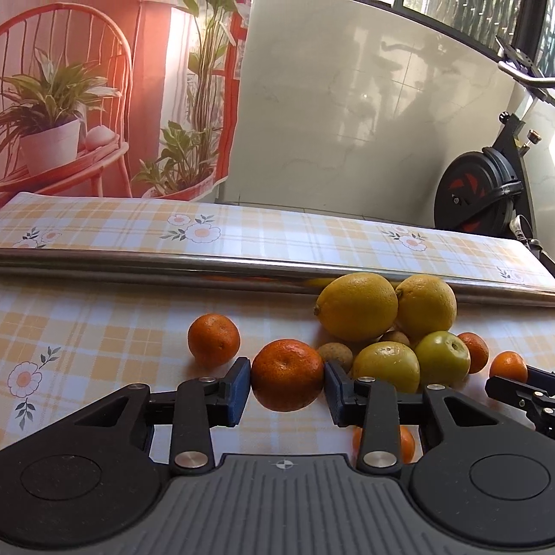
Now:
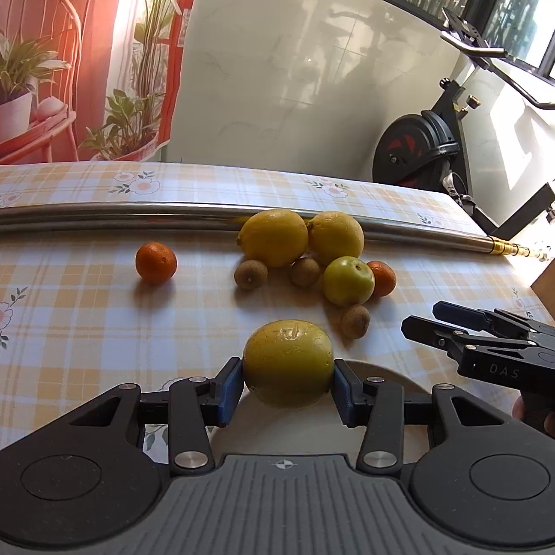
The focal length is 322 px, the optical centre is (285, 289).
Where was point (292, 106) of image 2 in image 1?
[351, 143]
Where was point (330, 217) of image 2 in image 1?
[423, 283]
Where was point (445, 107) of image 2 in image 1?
[506, 143]
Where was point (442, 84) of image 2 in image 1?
[502, 118]
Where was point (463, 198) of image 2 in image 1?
[531, 243]
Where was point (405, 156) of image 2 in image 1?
[467, 197]
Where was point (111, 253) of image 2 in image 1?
[163, 315]
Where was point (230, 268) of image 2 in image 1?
[306, 343]
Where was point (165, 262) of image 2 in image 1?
[228, 338]
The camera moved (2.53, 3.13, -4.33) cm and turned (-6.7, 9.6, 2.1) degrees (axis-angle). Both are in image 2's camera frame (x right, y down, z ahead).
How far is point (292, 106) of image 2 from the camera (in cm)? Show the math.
Match in image 1: (351, 143)
Lens distortion: too large to triangulate
Depth ≈ 125.6 cm
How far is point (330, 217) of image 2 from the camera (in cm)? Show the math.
Match in image 1: (423, 283)
Lens distortion: too large to triangulate
Depth ≈ 29.7 cm
